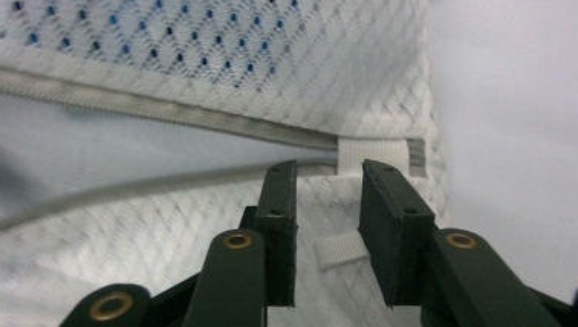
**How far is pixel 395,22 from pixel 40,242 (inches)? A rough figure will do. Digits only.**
7

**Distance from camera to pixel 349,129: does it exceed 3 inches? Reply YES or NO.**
YES

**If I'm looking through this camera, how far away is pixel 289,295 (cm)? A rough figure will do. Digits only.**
8

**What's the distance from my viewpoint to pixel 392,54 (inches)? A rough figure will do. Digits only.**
5

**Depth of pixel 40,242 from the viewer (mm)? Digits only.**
150

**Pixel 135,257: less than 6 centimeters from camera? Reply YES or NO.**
NO

